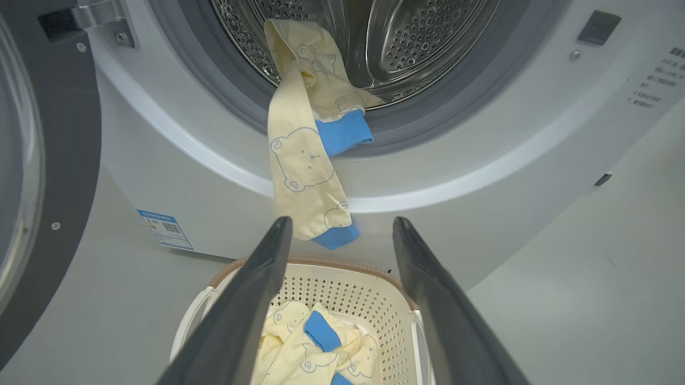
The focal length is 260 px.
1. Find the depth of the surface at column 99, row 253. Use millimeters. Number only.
490
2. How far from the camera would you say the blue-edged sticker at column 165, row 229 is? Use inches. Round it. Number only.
18
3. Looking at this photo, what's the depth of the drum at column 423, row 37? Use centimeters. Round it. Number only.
54
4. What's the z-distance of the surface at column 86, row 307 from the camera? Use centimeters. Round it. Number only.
43
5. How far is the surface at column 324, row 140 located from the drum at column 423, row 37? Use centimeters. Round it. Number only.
41
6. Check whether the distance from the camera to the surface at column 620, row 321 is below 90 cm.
yes
